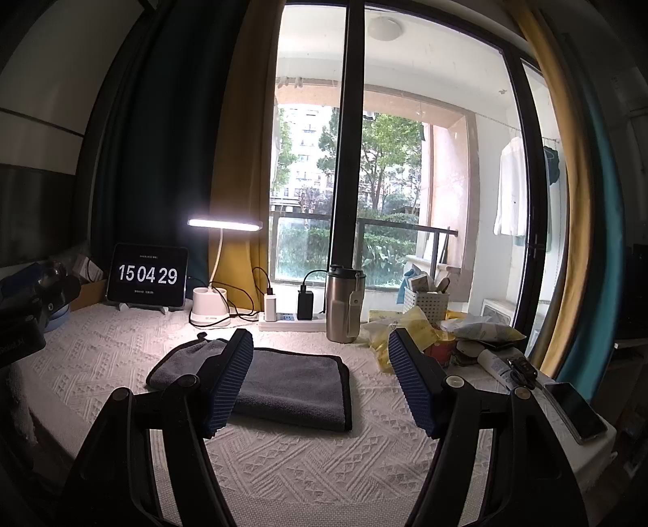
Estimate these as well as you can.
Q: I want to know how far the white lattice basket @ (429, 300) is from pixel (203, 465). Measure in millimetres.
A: 592mm
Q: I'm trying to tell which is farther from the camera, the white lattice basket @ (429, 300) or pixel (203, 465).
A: the white lattice basket @ (429, 300)
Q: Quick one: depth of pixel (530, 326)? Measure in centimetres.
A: 78.6cm
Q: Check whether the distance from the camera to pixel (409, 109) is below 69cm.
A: nope
